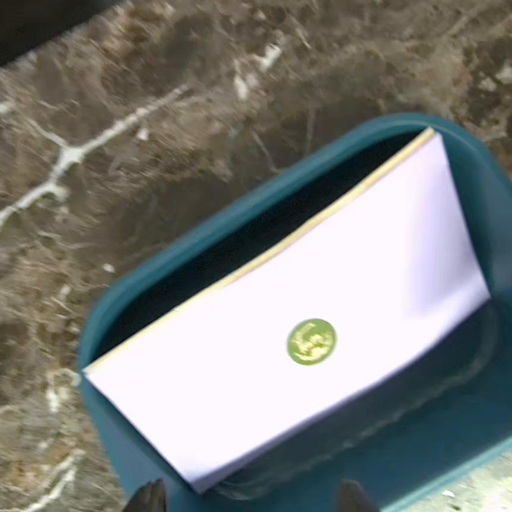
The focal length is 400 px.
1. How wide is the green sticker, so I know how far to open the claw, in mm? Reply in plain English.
I'd say 29mm.
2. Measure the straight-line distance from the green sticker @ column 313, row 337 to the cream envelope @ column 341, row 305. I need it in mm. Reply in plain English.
~23mm
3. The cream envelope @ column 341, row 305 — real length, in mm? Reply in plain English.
Roughly 217mm at its longest.
